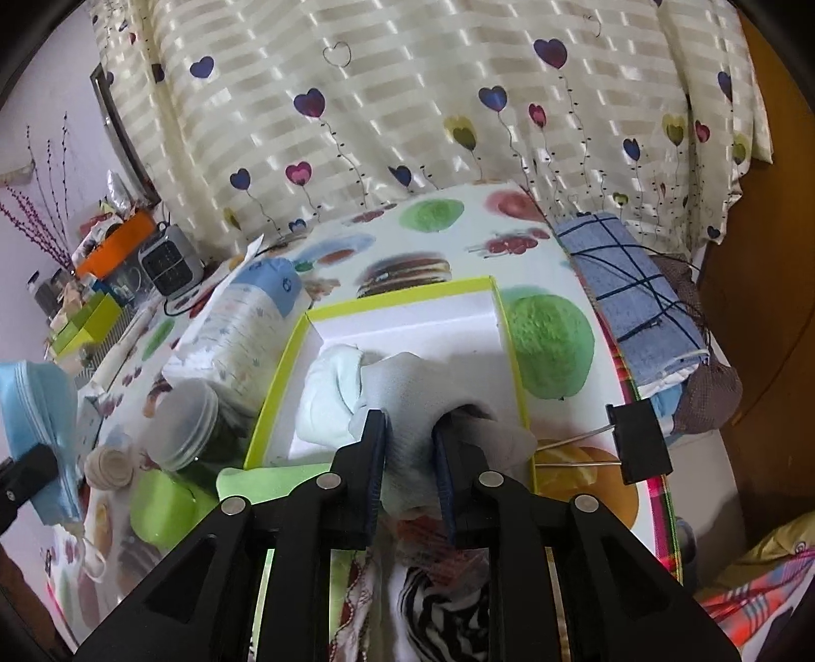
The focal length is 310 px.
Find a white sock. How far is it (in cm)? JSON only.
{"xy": [331, 387], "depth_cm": 16.3}
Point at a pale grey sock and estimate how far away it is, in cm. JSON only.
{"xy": [408, 387], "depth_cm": 12.1}
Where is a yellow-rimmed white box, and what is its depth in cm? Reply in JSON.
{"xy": [408, 316], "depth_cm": 23.5}
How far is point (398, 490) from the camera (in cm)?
10.8
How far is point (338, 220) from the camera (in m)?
0.469
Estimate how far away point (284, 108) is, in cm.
44.2
